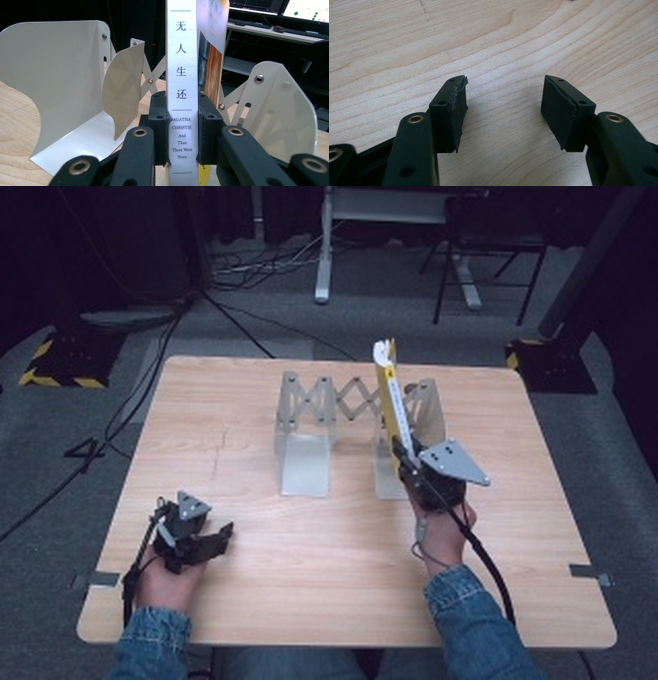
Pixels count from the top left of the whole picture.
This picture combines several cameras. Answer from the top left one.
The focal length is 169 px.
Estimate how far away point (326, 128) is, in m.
1.491
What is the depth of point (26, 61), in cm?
18.8
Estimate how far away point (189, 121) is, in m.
0.081
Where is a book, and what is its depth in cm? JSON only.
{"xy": [181, 77], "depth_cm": 7.8}
